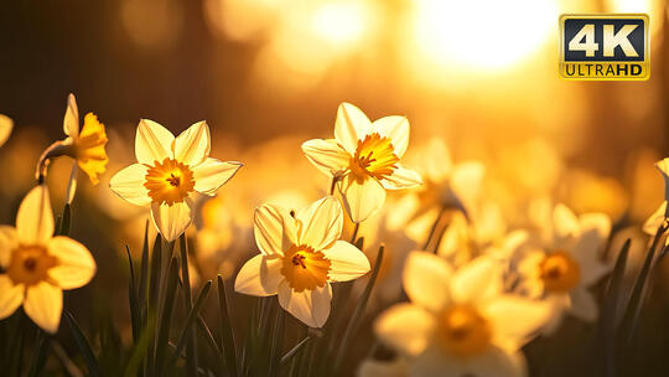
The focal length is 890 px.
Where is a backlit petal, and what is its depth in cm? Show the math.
Location: (428, 280)
Edge pixels: (415, 252), (440, 309)
Size in the image = √((440 - 415)² + (309 - 252)²) = 62 px
Physical size ≈ 3.1 cm
Depth = focal length × physical size / size in the image = 890 × 3.1 / 62 = 44.5 cm
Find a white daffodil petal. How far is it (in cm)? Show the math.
Location: (405, 328)
Edge pixels: (374, 324), (434, 330)
Size in the image = √((434 - 374)² + (330 - 324)²) = 60 px
Physical size ≈ 2.9 cm
Depth = focal length × physical size / size in the image = 890 × 2.9 / 60 = 43.0 cm
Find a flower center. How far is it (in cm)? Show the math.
Location: (463, 331)
Edge pixels: (445, 311), (485, 350)
Size in the image = √((485 - 445)² + (350 - 311)²) = 56 px
Physical size ≈ 2.7 cm
Depth = focal length × physical size / size in the image = 890 × 2.7 / 56 = 42.9 cm
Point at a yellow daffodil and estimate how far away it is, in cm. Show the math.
Location: (301, 258)
Edge pixels: (279, 303), (337, 201)
Size in the image = √((337 - 279)² + (303 - 201)²) = 117 px
Physical size ≈ 6.7 cm
Depth = focal length × physical size / size in the image = 890 × 6.7 / 117 = 51.0 cm
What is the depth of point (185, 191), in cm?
52.7
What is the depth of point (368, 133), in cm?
54.7
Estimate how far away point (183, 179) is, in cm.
53.0
